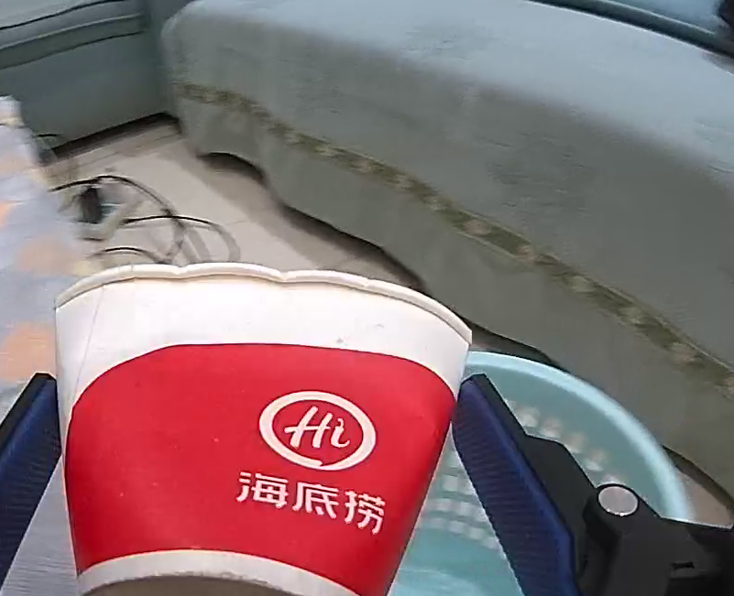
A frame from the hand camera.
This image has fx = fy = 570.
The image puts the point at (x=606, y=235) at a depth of 63 cm.
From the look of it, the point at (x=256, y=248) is 106 cm from the camera.
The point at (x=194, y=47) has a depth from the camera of 113 cm.
